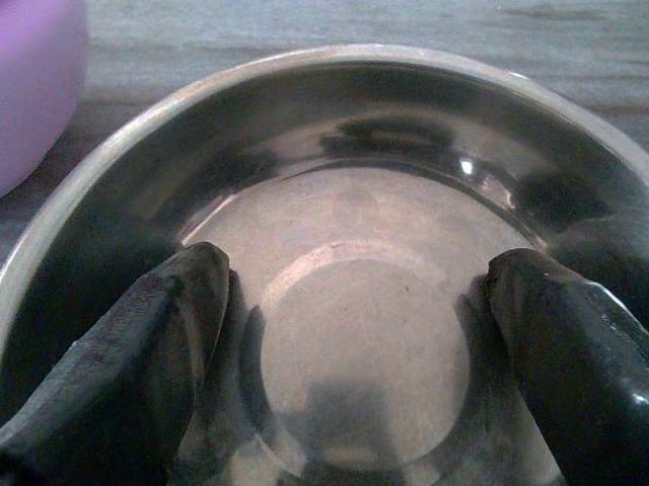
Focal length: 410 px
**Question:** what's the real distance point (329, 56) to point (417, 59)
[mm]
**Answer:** 26 mm.

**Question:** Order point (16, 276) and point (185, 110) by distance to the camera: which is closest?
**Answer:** Point (16, 276).

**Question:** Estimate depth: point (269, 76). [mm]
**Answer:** 113 mm.

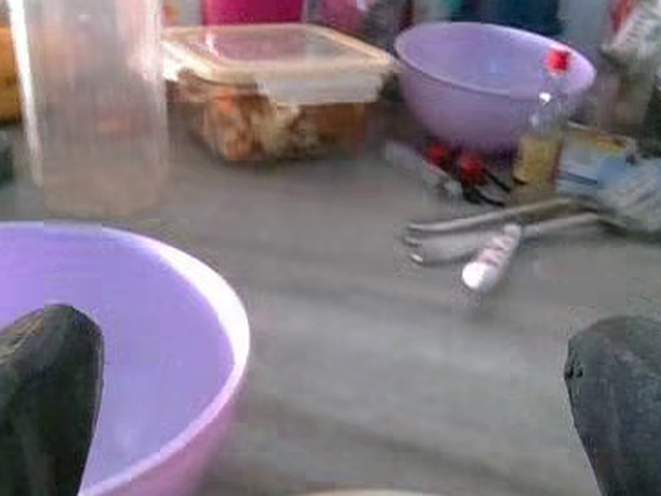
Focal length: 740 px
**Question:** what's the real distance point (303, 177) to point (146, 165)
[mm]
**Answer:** 112 mm.

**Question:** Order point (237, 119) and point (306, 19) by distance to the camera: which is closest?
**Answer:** Point (237, 119).

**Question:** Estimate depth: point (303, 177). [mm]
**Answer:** 488 mm.

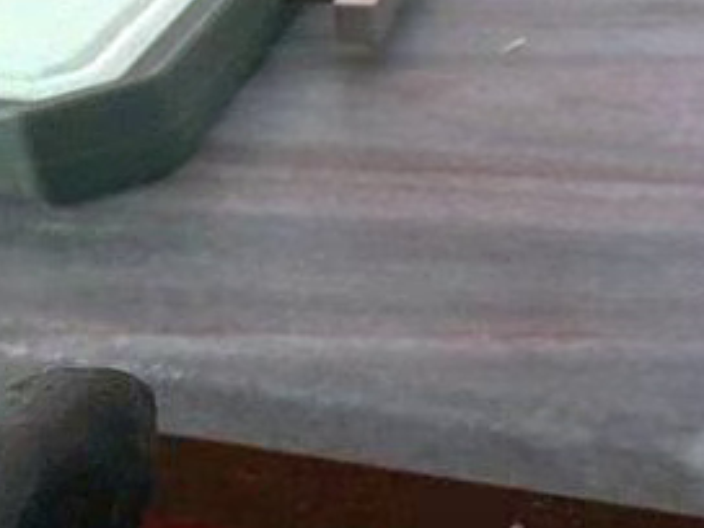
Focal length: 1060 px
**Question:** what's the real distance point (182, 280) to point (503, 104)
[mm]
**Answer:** 98 mm.

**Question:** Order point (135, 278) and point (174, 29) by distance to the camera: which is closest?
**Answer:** Point (135, 278).

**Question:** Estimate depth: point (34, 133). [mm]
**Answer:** 220 mm.

